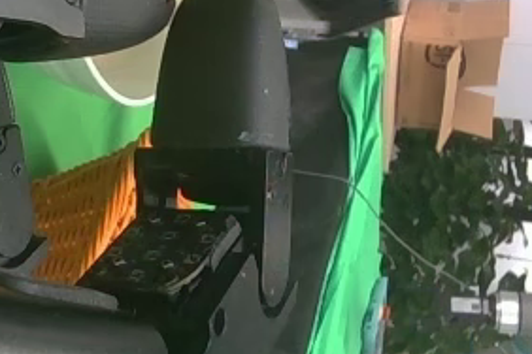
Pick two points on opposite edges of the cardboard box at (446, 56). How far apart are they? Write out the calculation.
Real size ~ 48.6 cm
Edges: (446, 0), (446, 144)
Size in the image = 144 - 0 = 144 px
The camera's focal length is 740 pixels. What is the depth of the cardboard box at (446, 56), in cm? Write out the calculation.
Distance = focal length * real size / size in the image = 740 * 48.6 / 144 = 249.8 cm
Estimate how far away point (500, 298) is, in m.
1.25
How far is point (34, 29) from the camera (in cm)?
13.6
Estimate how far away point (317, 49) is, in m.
1.40
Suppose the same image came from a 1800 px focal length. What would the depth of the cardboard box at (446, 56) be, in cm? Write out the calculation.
Distance = focal length * real size / size in the image = 1800 * 48.6 / 144 = 607.5 cm
